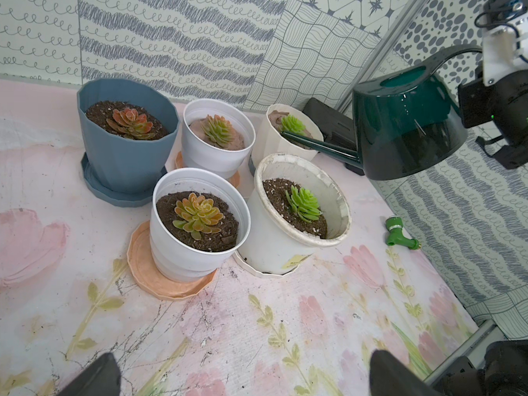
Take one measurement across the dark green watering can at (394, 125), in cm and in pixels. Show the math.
True size ≈ 16.4 cm
Edges: (376, 78), (414, 173)
Size in pixels = √((414 - 376)² + (173 - 78)²) = 102 px
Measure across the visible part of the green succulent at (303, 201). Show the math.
True size ≈ 5.6 cm
Edges: (296, 187), (312, 220)
Size in pixels = √((312 - 296)² + (220 - 187)²) = 37 px
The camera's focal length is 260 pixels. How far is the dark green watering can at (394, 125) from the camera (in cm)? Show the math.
Depth = focal length × true size / size in pixels = 260 × 16.4 / 102 = 41.8 cm
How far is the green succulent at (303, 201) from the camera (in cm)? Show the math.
Depth = focal length × true size / size in pixels = 260 × 5.6 / 37 = 39.4 cm
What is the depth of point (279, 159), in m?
0.432
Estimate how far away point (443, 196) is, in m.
0.726
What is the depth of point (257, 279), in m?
0.451
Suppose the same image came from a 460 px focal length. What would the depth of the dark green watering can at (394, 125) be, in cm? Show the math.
Depth = focal length × true size / size in pixels = 460 × 16.4 / 102 = 74.0 cm
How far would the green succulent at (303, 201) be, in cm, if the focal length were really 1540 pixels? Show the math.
Depth = focal length × true size / size in pixels = 1540 × 5.6 / 37 = 233.1 cm
